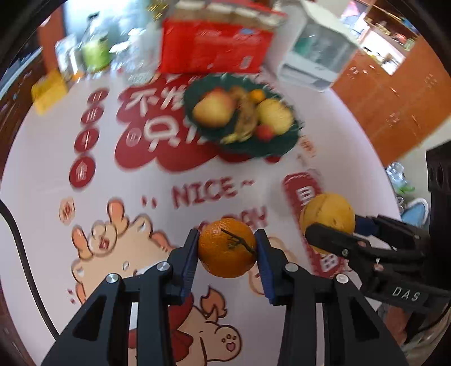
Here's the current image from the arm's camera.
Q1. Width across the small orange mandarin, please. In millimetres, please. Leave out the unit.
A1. 35

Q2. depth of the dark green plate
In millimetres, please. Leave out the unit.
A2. 293

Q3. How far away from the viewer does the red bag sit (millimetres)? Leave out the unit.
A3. 302

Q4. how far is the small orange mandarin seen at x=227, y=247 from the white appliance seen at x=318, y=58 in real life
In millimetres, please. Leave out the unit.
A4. 575

